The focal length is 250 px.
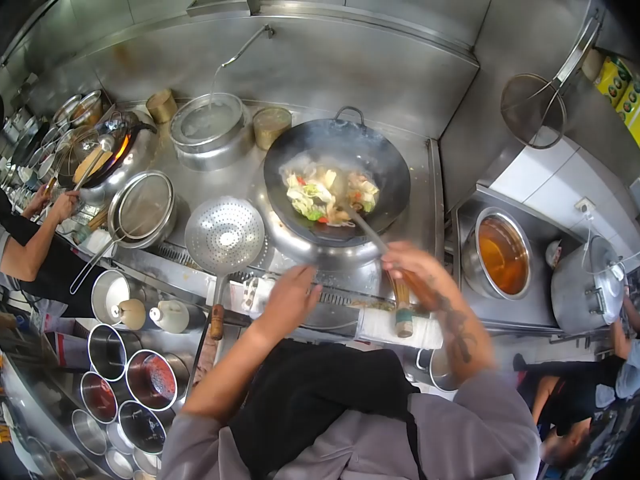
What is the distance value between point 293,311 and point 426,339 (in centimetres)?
50.3

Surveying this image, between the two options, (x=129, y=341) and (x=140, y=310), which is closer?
(x=140, y=310)

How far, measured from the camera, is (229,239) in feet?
2.535

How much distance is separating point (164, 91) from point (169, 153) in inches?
14.80

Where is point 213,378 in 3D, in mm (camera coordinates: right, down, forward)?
(-175, 235, 341)

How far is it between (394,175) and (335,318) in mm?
468

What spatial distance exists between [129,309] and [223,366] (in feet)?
1.043

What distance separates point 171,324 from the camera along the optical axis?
47.4 centimetres

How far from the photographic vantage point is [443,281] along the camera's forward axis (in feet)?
1.378

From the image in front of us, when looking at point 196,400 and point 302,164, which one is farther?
point 302,164

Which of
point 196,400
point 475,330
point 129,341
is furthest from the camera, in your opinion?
point 129,341

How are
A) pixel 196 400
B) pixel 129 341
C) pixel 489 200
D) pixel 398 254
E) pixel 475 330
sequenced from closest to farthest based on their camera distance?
pixel 196 400, pixel 475 330, pixel 398 254, pixel 129 341, pixel 489 200

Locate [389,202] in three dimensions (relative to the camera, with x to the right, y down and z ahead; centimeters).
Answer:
(21.0, -11.3, 72.4)

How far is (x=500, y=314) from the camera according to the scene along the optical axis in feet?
2.234

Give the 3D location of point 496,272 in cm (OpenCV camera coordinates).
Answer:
(57.9, 10.7, 65.3)

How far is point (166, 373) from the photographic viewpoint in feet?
1.739

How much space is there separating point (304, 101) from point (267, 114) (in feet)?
0.890

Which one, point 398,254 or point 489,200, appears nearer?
point 398,254

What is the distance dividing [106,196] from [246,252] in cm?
74.8

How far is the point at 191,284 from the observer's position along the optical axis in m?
0.704

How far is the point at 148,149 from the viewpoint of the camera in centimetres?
88.9

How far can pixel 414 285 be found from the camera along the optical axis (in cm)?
45.0

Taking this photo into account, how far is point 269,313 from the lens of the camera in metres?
0.407
